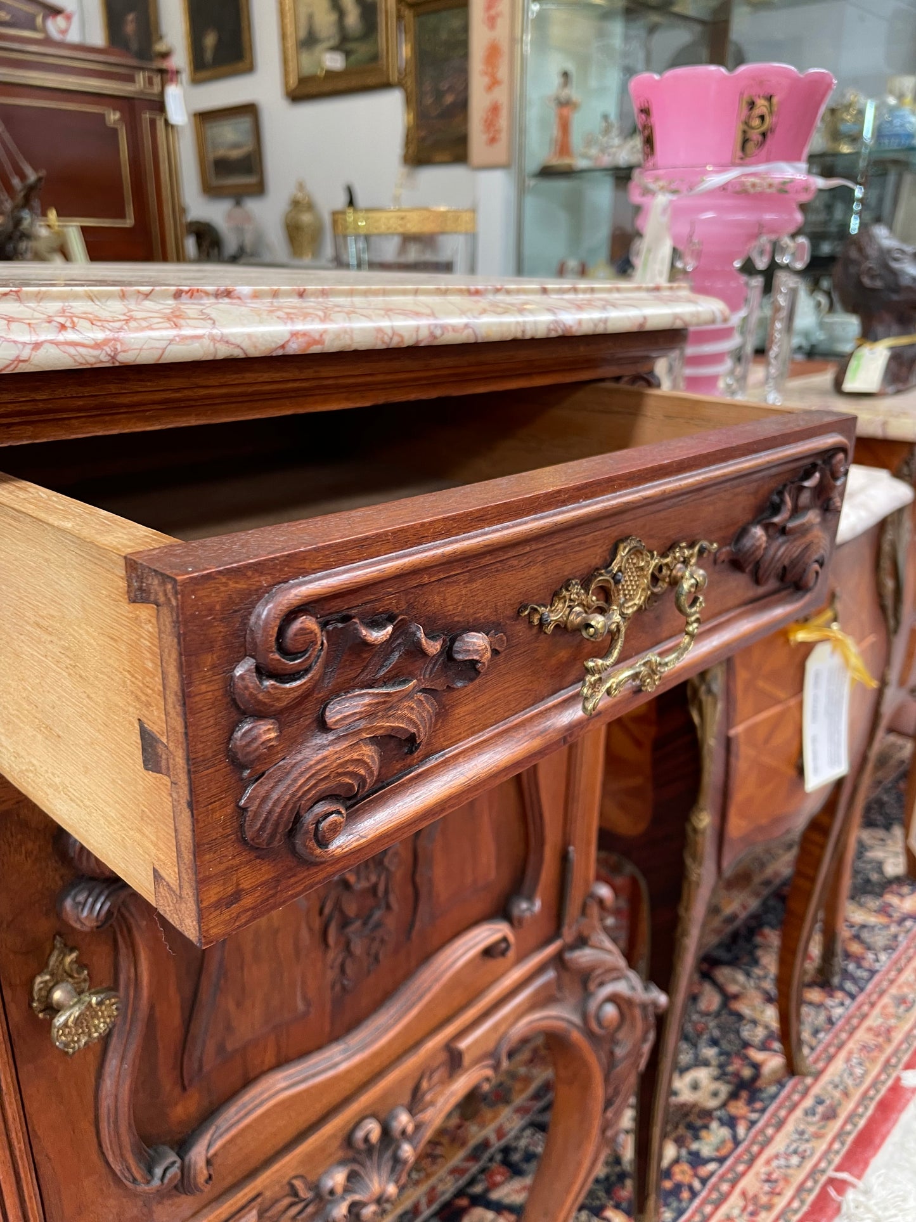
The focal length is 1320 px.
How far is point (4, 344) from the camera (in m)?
0.55
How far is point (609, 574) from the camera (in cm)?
62.1
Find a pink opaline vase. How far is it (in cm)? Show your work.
Position in the image: (722, 174)
Edge pixels: (700, 391), (736, 68)
Size in pixels = sqrt((736 - 700)^2 + (391 - 68)^2) = 325 px
Physical size: about 24.8 cm
Distance = focal length * physical size / size in pixels = 1320 * 24.8 / 325 = 100.7 cm
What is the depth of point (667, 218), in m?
1.02
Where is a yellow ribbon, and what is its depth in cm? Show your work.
Position in the image: (835, 638)
Edge pixels: (802, 619), (877, 681)
Size in pixels = sqrt((877 - 802)^2 + (681 - 619)^2) = 97 px
Physical size: about 6.7 cm
Distance = focal length * physical size / size in pixels = 1320 * 6.7 / 97 = 91.2 cm
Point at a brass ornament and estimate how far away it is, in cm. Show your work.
Position in the image: (622, 605)
Edge pixels: (582, 681), (705, 541)
Size in pixels = sqrt((705 - 582)^2 + (681 - 541)^2) = 186 px
Physical size: about 8.9 cm
Distance = focal length * physical size / size in pixels = 1320 * 8.9 / 186 = 63.2 cm
